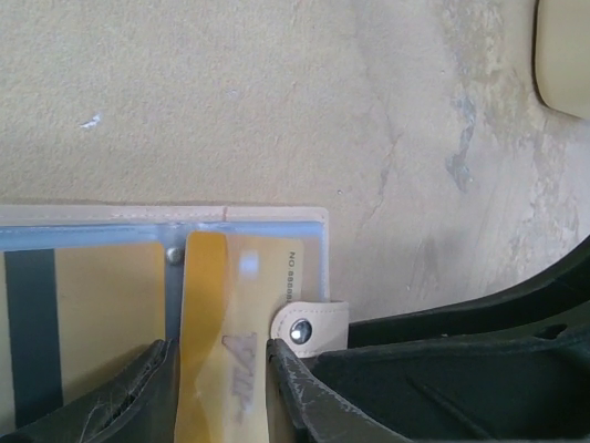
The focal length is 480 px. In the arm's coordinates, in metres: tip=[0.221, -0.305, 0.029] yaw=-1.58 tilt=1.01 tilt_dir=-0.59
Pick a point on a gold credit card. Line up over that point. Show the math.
Gold credit card: at (250, 274)
Going straight down, the gripper lands at: (192, 343)
Gap right in the picture ≈ 0.025 m
Gap up in the picture ≈ 0.022 m
Picture right, in the arm's axes = (cos(yaw), sin(yaw)) = (cos(-1.58), sin(-1.58)) = (-0.009, -1.000)
Picture up, in the arm's axes = (-sin(yaw), cos(yaw)) = (1.000, -0.009)
Move = gap right × picture right + gap up × picture up = 0.025 × (-0.009, -1.000) + 0.022 × (1.000, -0.009) = (0.022, -0.025) m
New position = tip + move = (0.221, -0.305) + (0.022, -0.025) = (0.243, -0.330) m
Distance to move = √(0.022² + (-0.025)²) = 0.033 m
Lined up before moving (within 0.02 m)? 0.033 ≥ 0.02, so no
